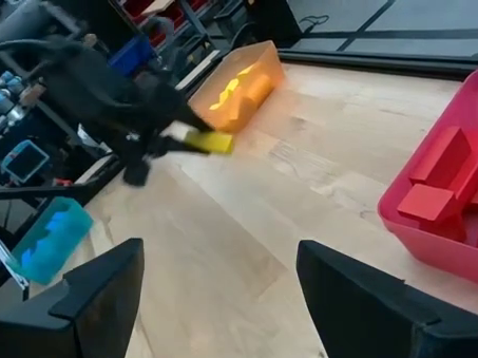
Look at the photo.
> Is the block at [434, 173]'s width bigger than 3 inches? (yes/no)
no
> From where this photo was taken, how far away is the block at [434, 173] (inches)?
Looks like 11.1 inches.
